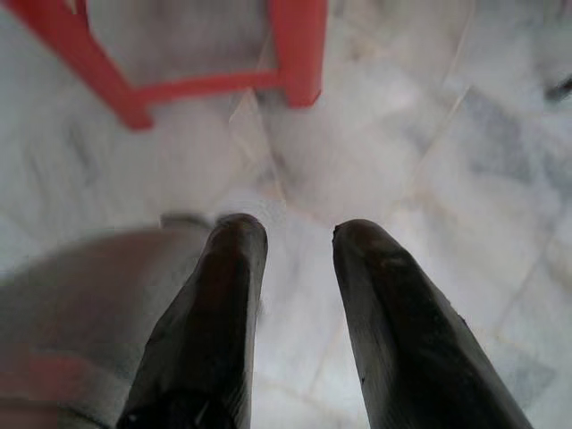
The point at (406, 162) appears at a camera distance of 63 centimeters.
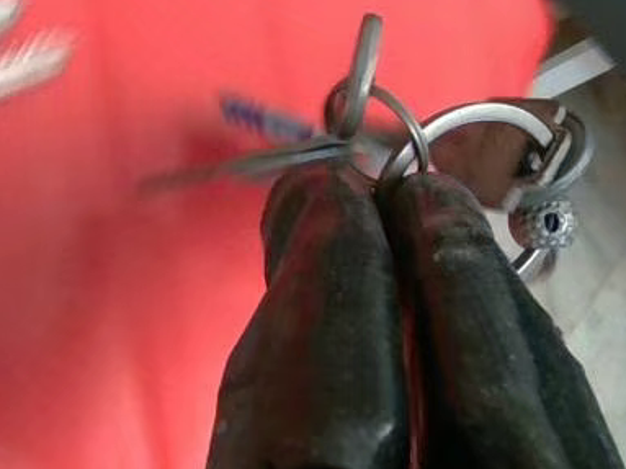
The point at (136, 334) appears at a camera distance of 13 centimeters.
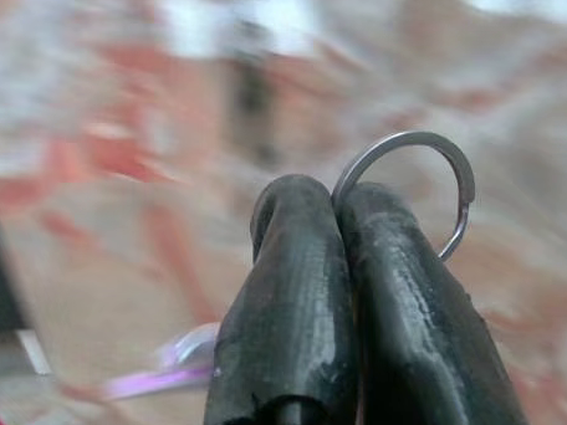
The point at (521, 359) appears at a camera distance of 47 centimeters.
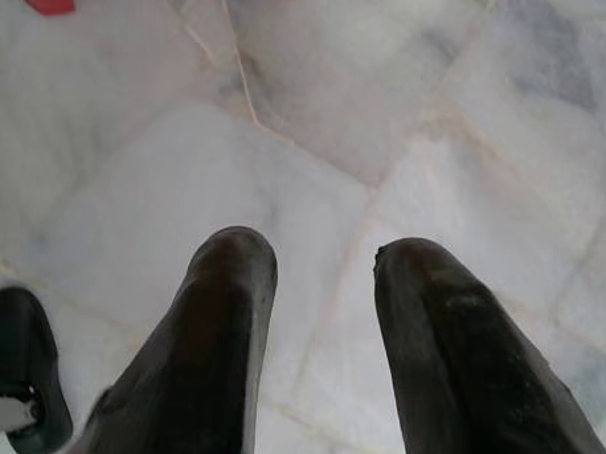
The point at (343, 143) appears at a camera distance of 66 centimeters.
